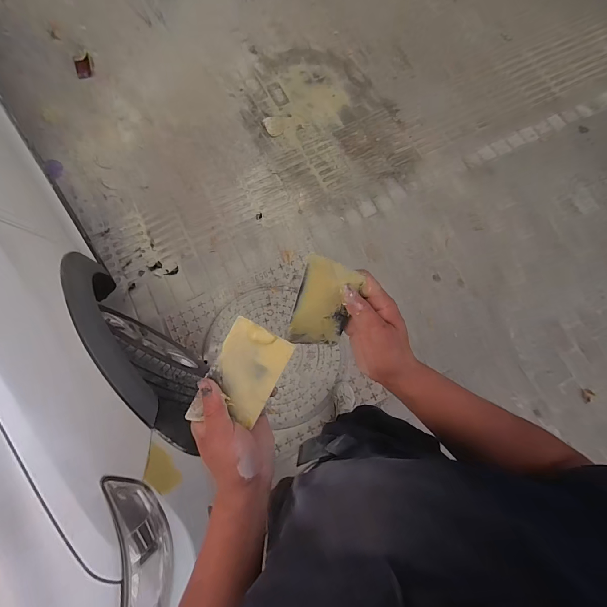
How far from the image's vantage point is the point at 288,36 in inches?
77.62

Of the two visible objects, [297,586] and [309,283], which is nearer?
[297,586]

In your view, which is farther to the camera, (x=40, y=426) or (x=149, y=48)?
(x=149, y=48)

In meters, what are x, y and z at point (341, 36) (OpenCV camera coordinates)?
(0.244, -1.711, 1.998)

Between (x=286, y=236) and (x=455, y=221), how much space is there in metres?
0.878

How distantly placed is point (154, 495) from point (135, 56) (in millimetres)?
2390

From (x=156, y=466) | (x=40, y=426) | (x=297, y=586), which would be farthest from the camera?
(x=156, y=466)

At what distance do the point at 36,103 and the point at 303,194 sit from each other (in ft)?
5.571

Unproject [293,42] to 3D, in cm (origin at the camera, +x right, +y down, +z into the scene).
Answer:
(-6.6, -163.5, 195.2)

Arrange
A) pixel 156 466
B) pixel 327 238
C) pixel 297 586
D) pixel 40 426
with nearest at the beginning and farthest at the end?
pixel 297 586 < pixel 40 426 < pixel 156 466 < pixel 327 238

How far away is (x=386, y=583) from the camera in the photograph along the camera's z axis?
0.203 metres

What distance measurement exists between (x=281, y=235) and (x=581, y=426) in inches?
65.34

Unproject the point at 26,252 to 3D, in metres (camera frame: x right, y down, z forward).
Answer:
(-0.699, -0.129, 0.788)

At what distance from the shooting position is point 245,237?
1.650 meters

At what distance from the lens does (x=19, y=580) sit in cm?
59.0

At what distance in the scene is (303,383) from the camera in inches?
57.99

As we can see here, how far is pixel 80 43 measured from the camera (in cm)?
191.7

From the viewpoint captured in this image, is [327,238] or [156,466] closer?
[156,466]

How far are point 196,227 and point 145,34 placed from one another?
1.355 metres

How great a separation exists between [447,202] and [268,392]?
5.298ft

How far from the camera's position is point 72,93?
6.155ft

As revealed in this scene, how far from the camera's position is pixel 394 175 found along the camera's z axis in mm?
1718

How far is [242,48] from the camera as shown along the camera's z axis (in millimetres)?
1970
